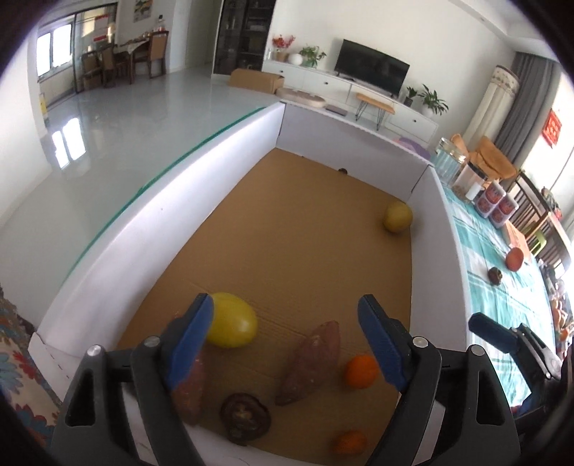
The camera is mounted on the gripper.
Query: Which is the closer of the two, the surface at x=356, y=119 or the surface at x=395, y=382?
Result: The surface at x=395, y=382.
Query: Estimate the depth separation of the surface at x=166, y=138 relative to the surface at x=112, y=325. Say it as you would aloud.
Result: One hundred twenty-six centimetres.
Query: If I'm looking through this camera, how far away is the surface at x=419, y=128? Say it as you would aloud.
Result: Two hundred ten centimetres.
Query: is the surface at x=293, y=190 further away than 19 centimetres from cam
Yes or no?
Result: Yes.
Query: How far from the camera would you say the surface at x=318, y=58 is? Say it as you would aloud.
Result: Two hundred five centimetres.
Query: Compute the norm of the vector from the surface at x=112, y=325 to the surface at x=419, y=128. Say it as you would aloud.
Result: Three hundred three centimetres.
